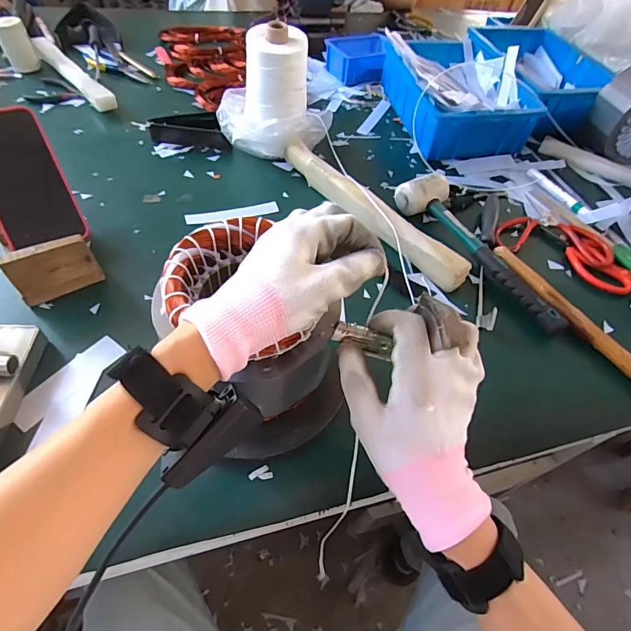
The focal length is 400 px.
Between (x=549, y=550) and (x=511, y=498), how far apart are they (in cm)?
14.7

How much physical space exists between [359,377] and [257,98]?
48.8cm

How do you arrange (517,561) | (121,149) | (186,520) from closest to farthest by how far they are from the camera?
(517,561) → (186,520) → (121,149)

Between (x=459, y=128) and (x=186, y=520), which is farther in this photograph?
(x=459, y=128)

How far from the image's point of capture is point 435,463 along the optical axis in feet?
0.85

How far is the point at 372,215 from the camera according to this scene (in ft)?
1.77

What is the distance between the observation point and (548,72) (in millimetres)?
816

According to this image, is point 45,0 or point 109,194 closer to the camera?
point 109,194

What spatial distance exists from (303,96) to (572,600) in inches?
53.42

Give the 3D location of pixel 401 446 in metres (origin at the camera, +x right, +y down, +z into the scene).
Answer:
(0.056, 0.085, 0.262)

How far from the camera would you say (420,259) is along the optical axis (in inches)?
20.20

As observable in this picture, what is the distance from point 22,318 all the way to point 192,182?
29.1 centimetres

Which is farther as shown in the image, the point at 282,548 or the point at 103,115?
the point at 282,548

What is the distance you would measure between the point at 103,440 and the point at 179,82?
0.75 m

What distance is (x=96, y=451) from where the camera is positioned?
0.20 metres

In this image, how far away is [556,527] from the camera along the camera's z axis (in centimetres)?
108.2

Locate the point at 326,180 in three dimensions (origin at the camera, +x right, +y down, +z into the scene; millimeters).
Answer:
(16, -192, 576)

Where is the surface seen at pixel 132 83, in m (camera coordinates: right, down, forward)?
(-0.333, -0.423, 0.739)

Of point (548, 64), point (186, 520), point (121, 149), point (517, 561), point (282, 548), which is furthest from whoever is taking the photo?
point (282, 548)

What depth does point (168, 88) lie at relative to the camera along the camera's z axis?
73.8 cm

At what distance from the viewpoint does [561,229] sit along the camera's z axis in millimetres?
578

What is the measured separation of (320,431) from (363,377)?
0.454 feet

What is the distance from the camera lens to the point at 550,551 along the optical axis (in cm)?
108.2
